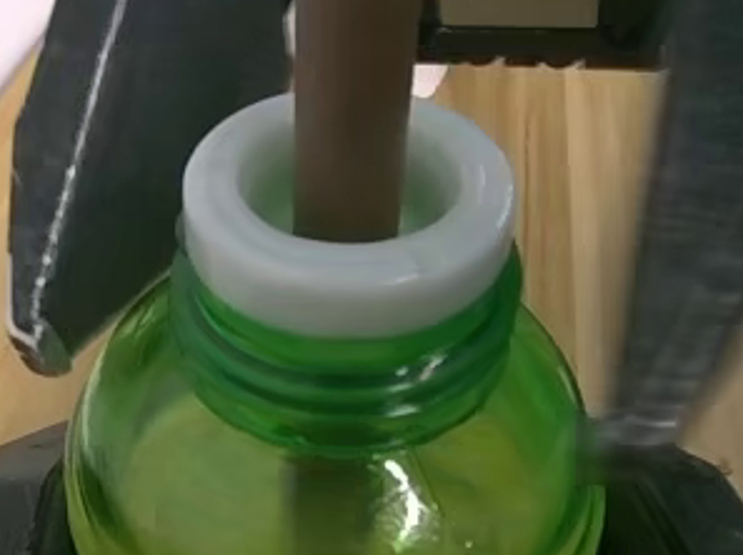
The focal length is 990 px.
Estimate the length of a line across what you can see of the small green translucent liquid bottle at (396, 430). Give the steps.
True span ≈ 3.9 cm
Edge pixels: (71, 523), (572, 381)
Span in the image = √((572 - 71)² + (523 - 381)²) = 521 px
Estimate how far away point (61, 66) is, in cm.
7.8
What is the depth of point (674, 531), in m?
0.069
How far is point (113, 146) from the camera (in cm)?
7.7
